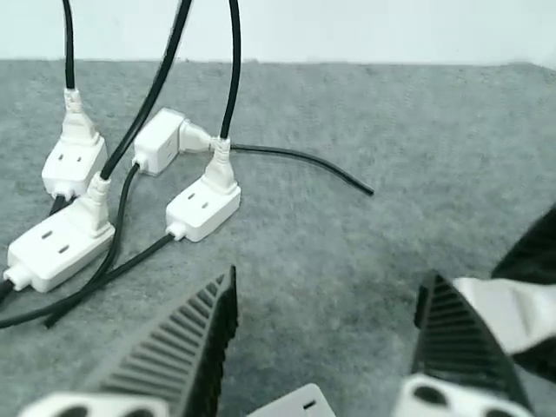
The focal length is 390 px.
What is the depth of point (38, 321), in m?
0.172
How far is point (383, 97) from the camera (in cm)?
33.4
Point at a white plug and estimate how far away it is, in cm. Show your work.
Location: (49, 254)
Edge pixels: (46, 218), (85, 265)
Size in the image = √((85 − 46)² + (265 − 218)²) = 61 px
Actual size ≈ 3.0 cm
Distance = focal length × actual size / size in the image = 390 × 3.0 / 61 = 19.2 cm
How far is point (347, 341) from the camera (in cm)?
19.9
